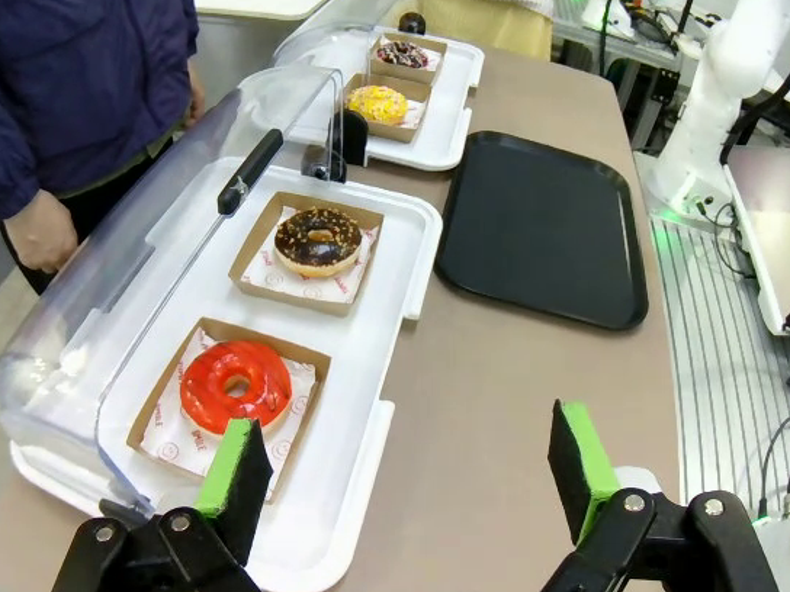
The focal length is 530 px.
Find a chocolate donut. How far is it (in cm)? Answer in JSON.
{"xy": [407, 54], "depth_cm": 90.7}
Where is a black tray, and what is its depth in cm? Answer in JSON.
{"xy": [539, 238], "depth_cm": 64.2}
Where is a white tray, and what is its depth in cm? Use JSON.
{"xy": [311, 525], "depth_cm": 37.4}
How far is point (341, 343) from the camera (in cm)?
50.2
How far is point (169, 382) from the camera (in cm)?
42.5
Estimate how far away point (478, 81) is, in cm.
93.8
